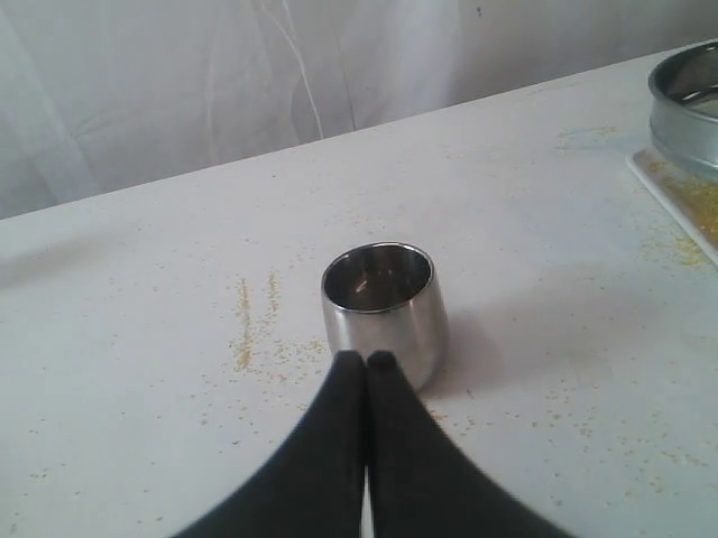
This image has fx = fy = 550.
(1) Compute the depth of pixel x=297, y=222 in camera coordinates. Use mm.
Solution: Around 540 millimeters.
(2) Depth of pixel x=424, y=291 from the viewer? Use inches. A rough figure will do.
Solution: It's 12 inches away.
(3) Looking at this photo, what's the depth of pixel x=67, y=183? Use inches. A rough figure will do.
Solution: The camera is 31 inches from pixel x=67, y=183.
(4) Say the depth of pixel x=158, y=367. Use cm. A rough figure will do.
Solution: Its depth is about 40 centimeters.
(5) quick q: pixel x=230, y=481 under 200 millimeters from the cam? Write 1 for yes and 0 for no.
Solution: 0
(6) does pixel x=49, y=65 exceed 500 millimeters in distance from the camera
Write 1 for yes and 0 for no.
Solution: 1
